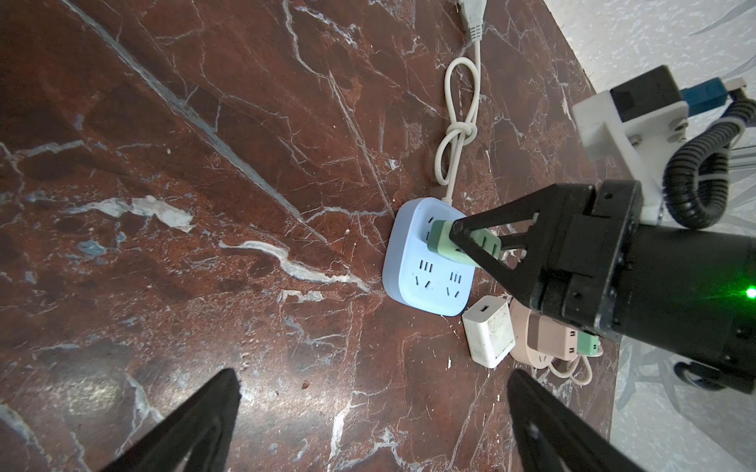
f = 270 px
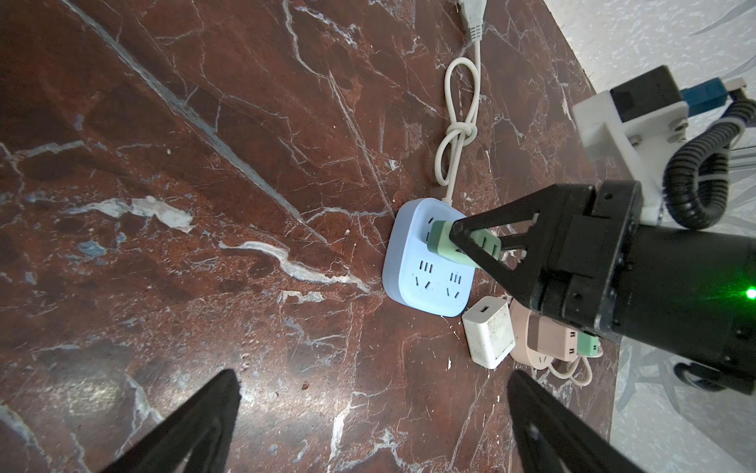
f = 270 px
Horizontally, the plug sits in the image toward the right.
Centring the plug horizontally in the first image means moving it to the left.
